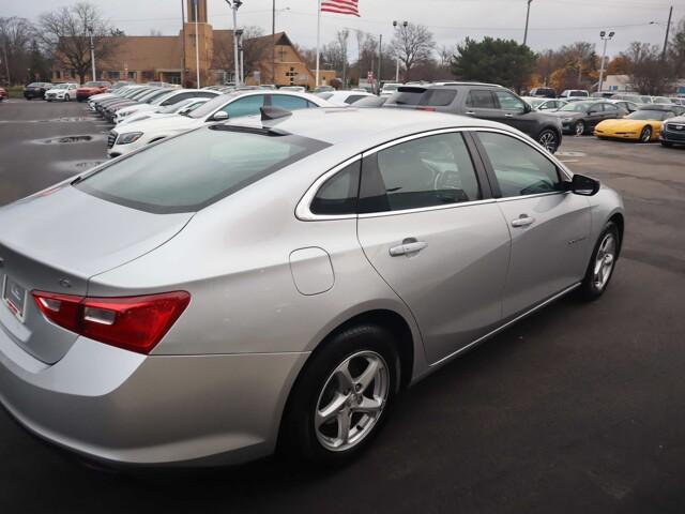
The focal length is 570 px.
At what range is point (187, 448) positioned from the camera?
2059 millimetres

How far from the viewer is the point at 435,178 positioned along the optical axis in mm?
3119

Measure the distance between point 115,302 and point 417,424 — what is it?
179 cm

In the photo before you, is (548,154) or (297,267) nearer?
(297,267)

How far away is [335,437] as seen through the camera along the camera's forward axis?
264 centimetres

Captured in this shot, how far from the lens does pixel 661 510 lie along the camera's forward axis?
2428 mm

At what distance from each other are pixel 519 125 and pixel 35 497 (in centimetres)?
1405

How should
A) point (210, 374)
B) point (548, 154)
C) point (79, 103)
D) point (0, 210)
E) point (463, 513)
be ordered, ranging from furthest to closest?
point (79, 103), point (548, 154), point (0, 210), point (463, 513), point (210, 374)

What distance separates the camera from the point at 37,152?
14375 millimetres

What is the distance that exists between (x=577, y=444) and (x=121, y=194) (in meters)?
2.57

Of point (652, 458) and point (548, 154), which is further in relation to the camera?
point (548, 154)

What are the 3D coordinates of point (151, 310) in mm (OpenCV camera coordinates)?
(-653, 181, 1942)

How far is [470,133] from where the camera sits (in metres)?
3.40

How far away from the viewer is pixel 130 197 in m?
2.64

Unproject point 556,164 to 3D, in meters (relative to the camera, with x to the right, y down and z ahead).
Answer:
(1.51, -0.65, 4.02)

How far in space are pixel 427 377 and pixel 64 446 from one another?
199 cm

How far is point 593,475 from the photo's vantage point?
2.64 meters

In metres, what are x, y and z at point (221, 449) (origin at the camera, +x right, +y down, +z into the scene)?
(-0.46, 0.72, 2.14)

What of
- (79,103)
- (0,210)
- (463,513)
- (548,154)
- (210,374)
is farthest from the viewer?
(79,103)

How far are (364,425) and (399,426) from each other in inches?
14.8

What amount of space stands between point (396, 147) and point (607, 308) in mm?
2784

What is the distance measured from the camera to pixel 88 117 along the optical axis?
94.9 feet

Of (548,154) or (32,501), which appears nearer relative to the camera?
(32,501)
